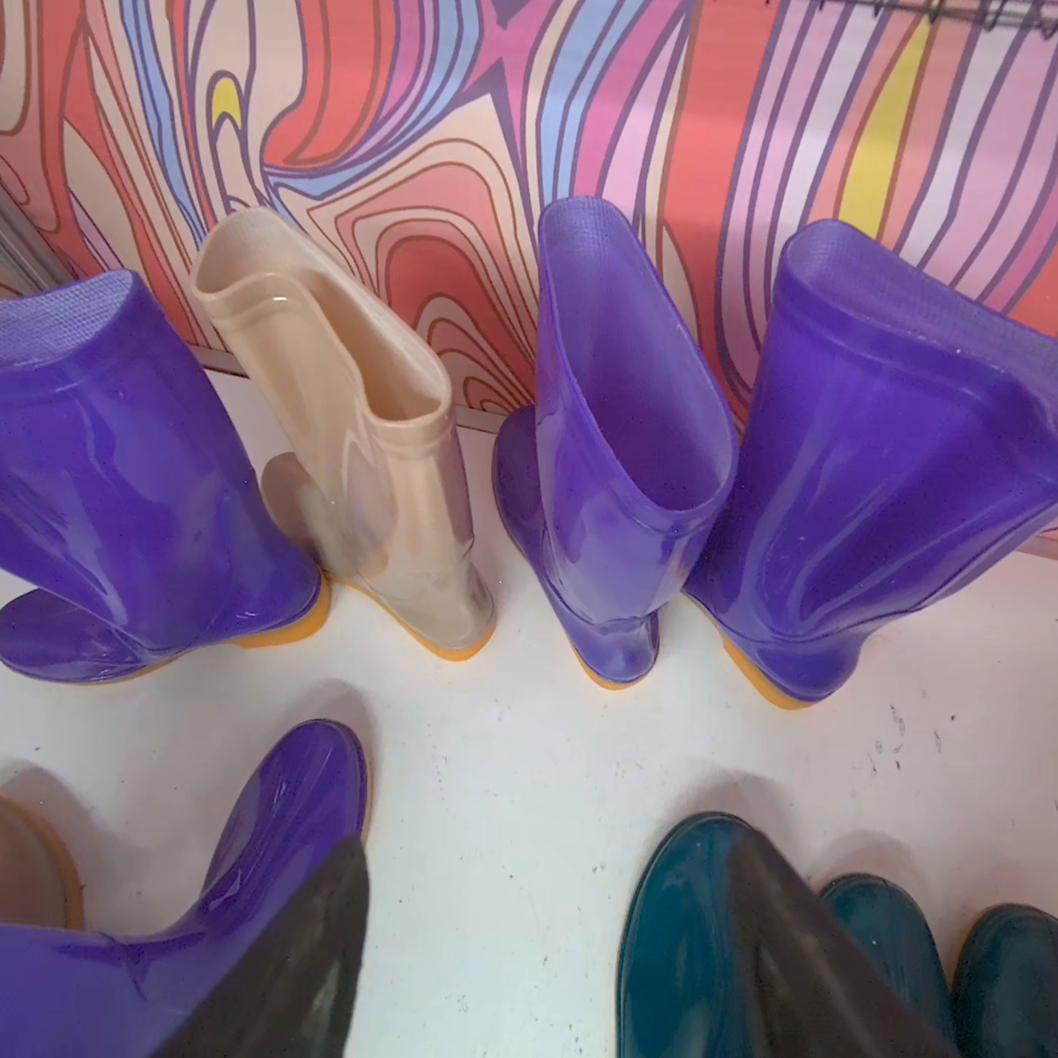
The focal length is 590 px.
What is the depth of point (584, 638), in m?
0.391
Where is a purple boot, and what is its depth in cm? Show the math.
Position in the image: (932, 428)
Opposite edges: (776, 287), (980, 572)
Apparent size = √((980 − 776)² + (572 − 287)²) = 350 px
Real size ≈ 14.2 cm
Depth = focal length × real size / apparent size = 590 × 14.2 / 350 = 23.9 cm
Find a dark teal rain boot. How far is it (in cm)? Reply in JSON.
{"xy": [1032, 994], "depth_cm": 30.3}
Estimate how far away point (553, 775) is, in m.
0.410
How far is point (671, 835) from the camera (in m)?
0.365
